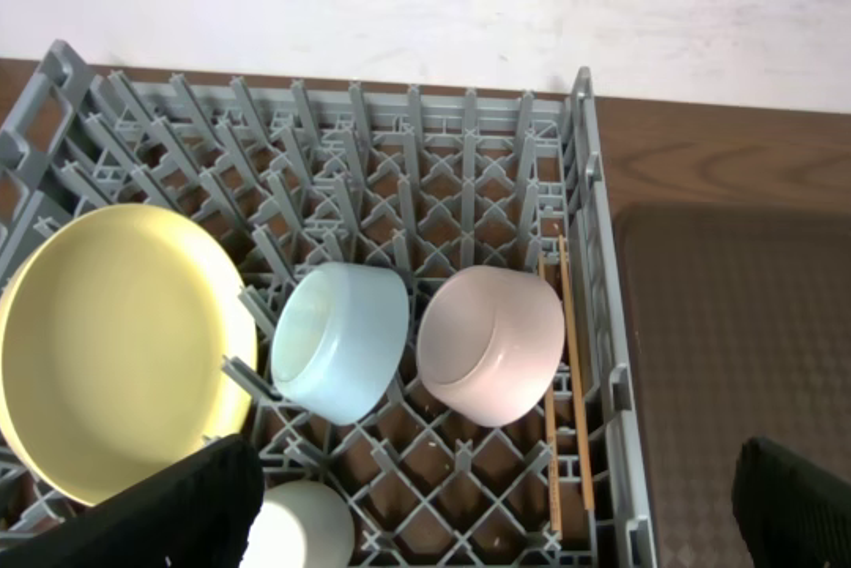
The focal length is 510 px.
Question: How far away along the pointing direction is the grey dish rack seen at <412, 182> from the gripper fingertips? Answer in m. Leave out the unit.
Answer: 0.430

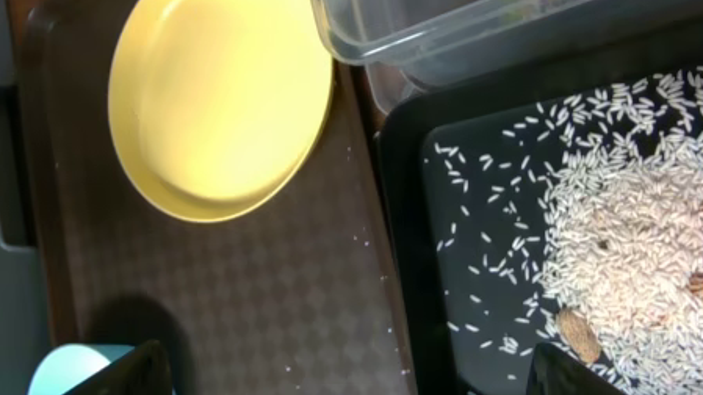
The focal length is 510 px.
Question: How far away along the pointing direction is the yellow plate seen at <224, 66> from the gripper fingertips? Answer in m. Leave out the unit.
Answer: 0.287

